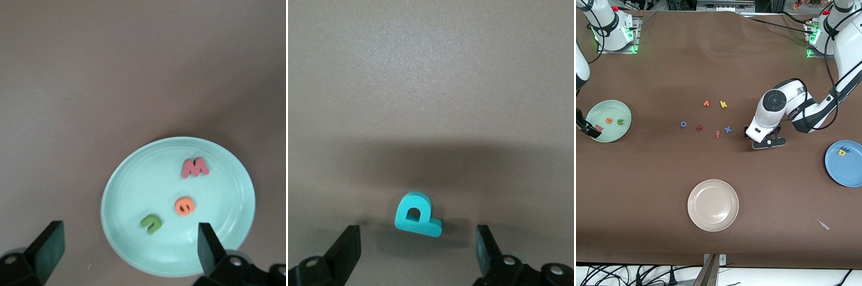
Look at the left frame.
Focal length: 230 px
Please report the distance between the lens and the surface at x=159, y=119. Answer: 29.1 centimetres
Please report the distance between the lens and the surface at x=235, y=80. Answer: 27.9 centimetres
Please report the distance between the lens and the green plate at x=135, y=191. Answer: 30.5 centimetres
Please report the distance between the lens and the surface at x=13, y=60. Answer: 27.4 centimetres
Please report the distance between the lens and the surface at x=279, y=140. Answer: 29.7 centimetres
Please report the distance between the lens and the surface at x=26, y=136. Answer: 29.7 centimetres
